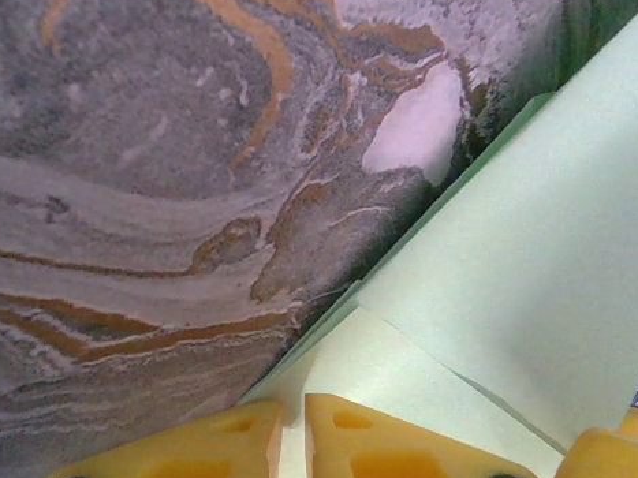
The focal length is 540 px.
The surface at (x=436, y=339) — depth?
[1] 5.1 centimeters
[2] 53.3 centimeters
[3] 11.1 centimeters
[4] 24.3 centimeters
3
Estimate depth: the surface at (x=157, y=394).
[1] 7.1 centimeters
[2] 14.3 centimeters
1
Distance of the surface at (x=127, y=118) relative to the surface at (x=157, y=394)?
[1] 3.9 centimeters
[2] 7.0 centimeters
1
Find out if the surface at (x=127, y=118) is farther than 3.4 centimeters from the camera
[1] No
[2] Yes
2
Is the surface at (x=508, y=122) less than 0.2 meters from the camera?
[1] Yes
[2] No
1
